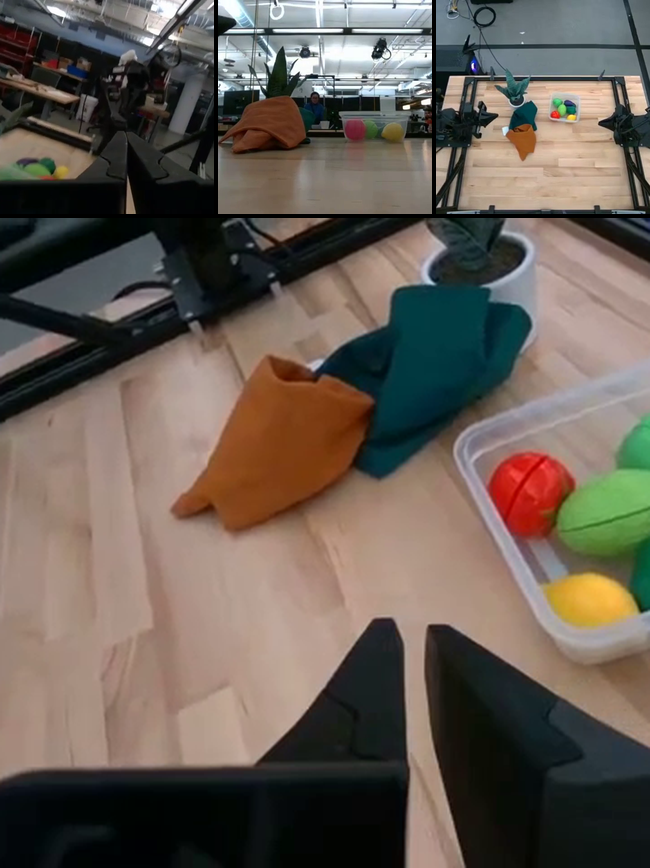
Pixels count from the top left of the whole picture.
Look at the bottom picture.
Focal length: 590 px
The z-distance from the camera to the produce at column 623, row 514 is 33.0 centimeters.
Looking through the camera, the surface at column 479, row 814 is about 7.4 centimeters away.
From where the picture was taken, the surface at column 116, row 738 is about 40.1 centimeters away.
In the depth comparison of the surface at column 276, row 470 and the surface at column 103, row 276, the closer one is the surface at column 276, row 470.
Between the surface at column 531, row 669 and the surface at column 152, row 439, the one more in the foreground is the surface at column 531, row 669.
